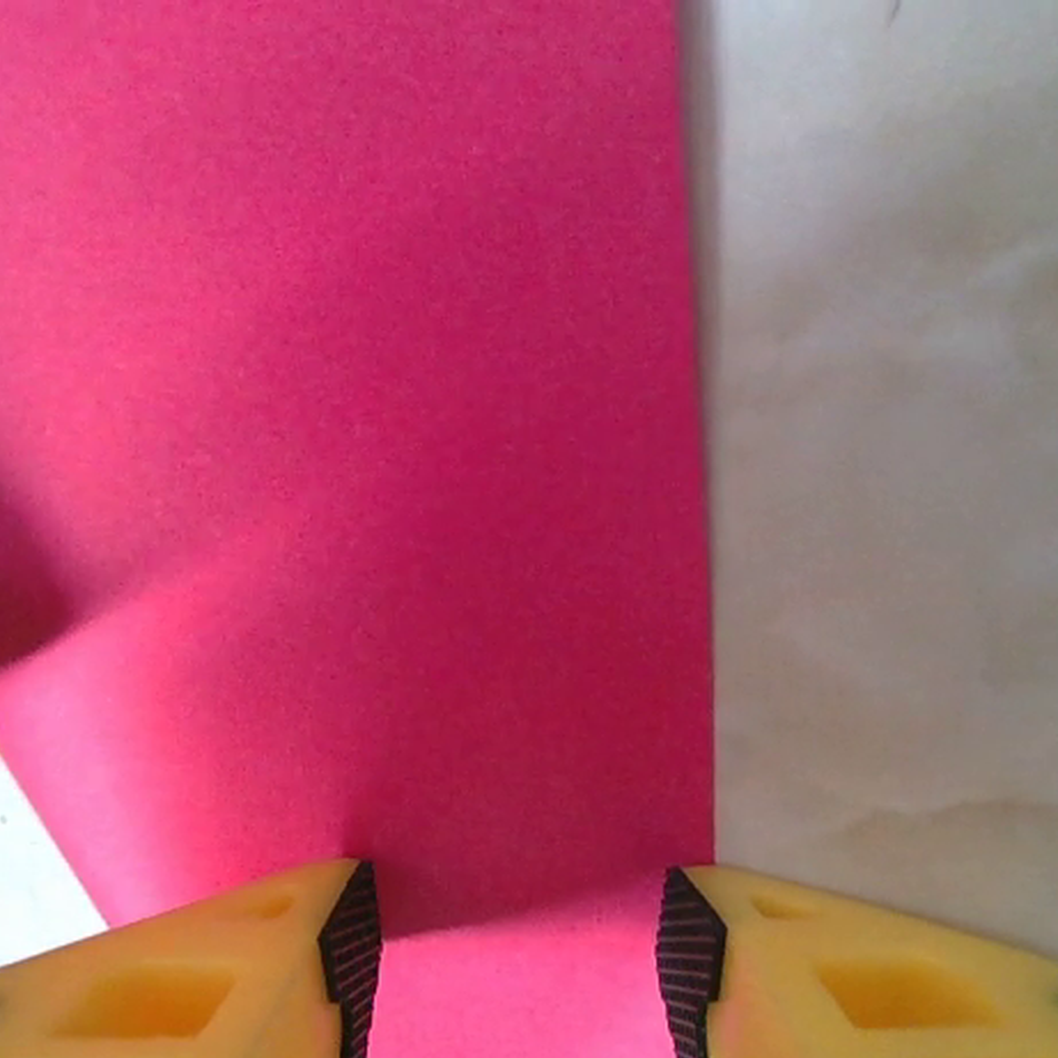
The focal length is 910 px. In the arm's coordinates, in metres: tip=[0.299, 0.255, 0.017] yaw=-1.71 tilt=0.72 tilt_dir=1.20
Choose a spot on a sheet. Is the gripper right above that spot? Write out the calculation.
Sheet: pixel (294, 414)
Where the gripper would land: (547, 887)
Error right in the picture: about -0.024 m
Error up in the picture: about 0.048 m
Picture right, in the arm's axes = (cos(yaw), sin(yaw)) = (cos(-1.71), sin(-1.71)) = (-0.139, -0.990)
Picture up, in the arm's axes = (-sin(yaw), cos(yaw)) = (0.990, -0.139)
Move = error right * picture right + error up * picture up = -0.024 * (-0.139, -0.990) + 0.048 * (0.990, -0.139) = (0.051, 0.017) m
Target = tip + move = (0.299, 0.255) + (0.051, 0.017) = (0.350, 0.272) m
Length of the move = sqrt(0.051^2 + 0.017^2) = 0.054 m
Lined up (within 0.02 m)? 0.054 >= 0.02, so no
